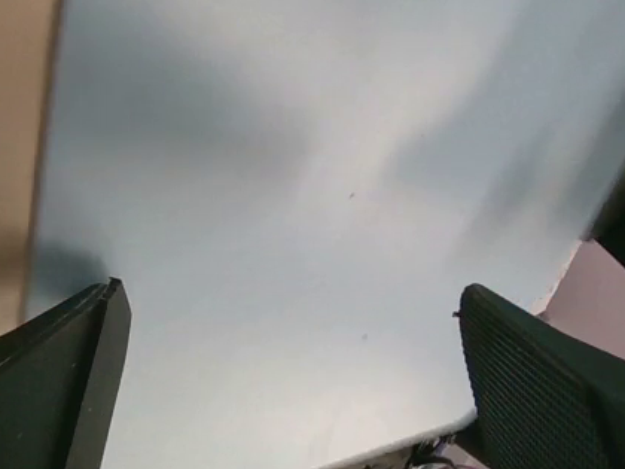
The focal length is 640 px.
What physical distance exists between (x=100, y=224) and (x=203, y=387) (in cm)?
8.2

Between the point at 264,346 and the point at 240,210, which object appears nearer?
the point at 240,210

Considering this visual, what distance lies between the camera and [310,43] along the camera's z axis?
15.3 centimetres

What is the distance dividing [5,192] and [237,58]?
0.06m

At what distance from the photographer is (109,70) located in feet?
0.41

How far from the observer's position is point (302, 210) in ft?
0.61

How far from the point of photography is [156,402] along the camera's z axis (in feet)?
0.64

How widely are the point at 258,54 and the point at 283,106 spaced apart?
17 millimetres

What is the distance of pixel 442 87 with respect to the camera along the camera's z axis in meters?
0.19

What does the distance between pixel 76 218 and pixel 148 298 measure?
0.04m

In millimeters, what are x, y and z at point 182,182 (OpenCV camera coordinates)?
(-31, -13, 152)

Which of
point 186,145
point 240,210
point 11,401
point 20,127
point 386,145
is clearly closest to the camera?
point 11,401

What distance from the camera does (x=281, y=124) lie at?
0.530 feet

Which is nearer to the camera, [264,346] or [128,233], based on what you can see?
[128,233]

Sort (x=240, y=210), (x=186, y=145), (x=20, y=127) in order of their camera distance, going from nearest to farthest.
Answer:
(x=20, y=127), (x=186, y=145), (x=240, y=210)

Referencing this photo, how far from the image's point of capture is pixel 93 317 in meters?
0.12

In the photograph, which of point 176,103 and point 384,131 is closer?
point 176,103

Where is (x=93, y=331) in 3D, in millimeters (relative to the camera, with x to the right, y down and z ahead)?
(-43, 19, 123)

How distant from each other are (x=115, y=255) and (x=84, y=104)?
4.1 cm

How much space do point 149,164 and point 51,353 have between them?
0.176 feet

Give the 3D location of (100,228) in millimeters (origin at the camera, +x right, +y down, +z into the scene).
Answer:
(-48, -1, 145)

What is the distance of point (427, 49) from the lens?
0.18 metres

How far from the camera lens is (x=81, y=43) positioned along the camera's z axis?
0.12 m
